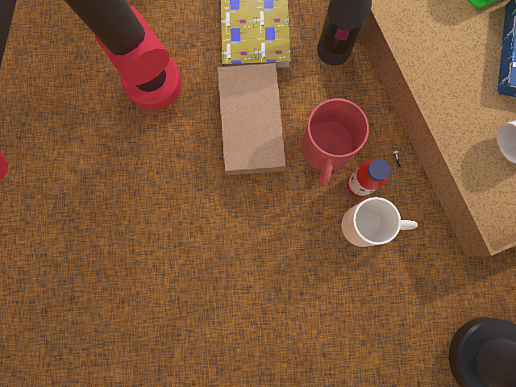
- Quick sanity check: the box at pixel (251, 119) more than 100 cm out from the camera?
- no
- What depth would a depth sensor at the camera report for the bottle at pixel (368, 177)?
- 60.5 cm
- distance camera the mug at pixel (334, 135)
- 71.5 cm
